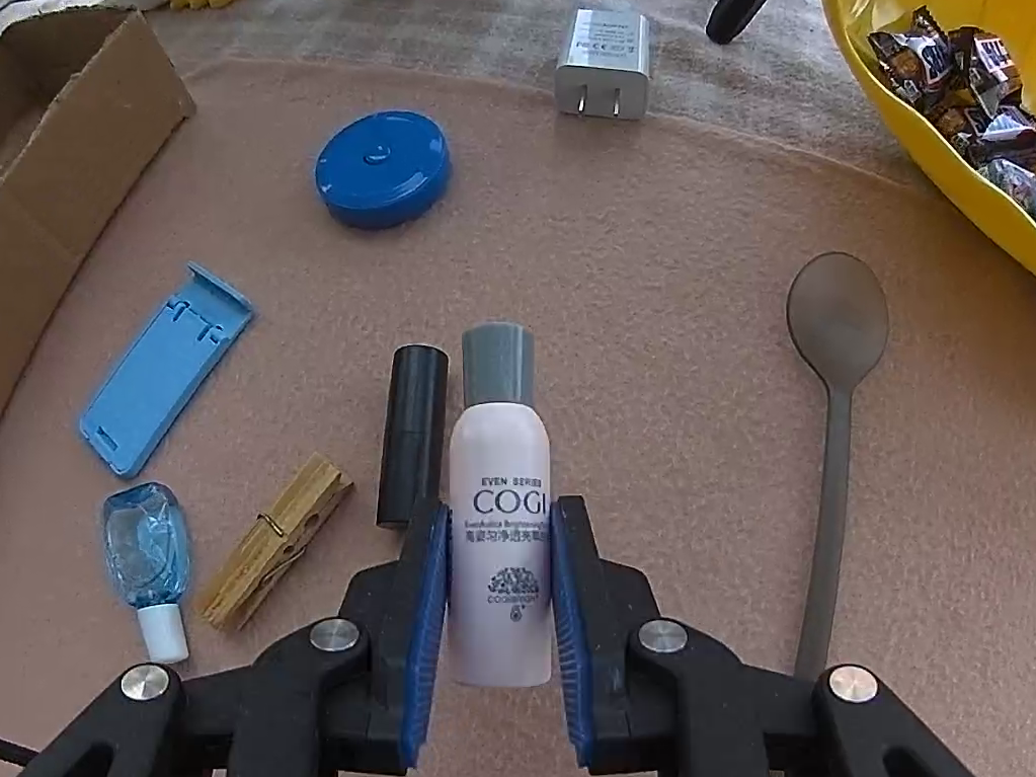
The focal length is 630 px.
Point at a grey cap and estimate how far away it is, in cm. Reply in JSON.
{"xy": [496, 352], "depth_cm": 13.7}
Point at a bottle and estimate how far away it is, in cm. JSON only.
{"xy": [496, 444], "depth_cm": 12.1}
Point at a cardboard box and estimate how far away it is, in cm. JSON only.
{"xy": [35, 201], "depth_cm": 19.2}
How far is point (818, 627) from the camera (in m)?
0.141
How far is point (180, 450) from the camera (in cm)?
18.8
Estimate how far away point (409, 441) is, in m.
0.167
